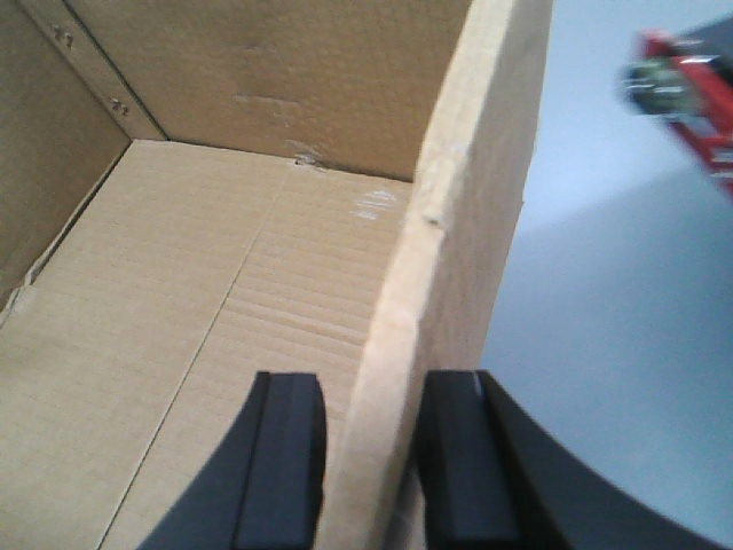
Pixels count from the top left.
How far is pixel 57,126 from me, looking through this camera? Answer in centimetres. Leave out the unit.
38.4
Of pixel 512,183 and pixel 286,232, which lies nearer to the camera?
pixel 512,183
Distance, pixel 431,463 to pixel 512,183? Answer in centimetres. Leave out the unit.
13.3
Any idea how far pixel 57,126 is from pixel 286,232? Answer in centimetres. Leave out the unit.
18.0
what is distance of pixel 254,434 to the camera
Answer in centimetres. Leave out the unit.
8.8
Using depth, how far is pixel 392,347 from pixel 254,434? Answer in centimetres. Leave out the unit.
2.5
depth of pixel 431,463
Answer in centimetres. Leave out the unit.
9.1
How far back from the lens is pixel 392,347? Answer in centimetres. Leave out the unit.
9.1
